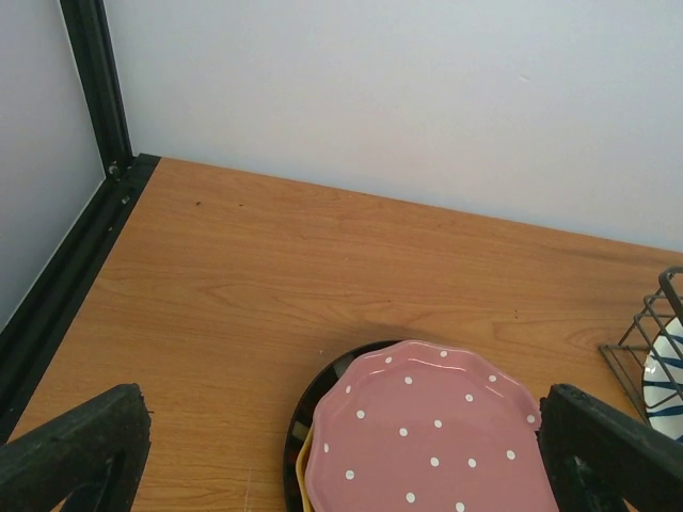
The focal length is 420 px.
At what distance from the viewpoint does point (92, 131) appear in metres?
0.51

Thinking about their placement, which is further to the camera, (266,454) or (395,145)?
(395,145)

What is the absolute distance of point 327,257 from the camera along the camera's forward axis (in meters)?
0.48

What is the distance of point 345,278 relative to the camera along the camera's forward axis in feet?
1.54

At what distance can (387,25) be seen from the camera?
0.43 meters

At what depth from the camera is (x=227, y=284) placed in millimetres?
431

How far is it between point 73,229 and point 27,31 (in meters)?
0.20

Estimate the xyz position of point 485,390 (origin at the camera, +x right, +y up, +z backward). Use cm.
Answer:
(12.3, -11.2, -34.8)

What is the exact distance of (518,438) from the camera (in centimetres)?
32.5

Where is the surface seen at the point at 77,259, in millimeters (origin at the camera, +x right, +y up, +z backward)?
(-275, -3, -437)

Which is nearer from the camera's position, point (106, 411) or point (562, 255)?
point (106, 411)

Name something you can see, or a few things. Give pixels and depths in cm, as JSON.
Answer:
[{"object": "orange dark-rimmed plate", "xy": [304, 416], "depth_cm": 33.2}, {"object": "pink plate", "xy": [432, 432], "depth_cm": 32.1}]

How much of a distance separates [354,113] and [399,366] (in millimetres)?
310

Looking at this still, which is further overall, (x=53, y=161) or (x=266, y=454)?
(x=53, y=161)

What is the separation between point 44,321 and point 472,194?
1.722ft

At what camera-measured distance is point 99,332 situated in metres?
0.37

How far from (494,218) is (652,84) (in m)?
0.23

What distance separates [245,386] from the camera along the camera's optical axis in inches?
14.32
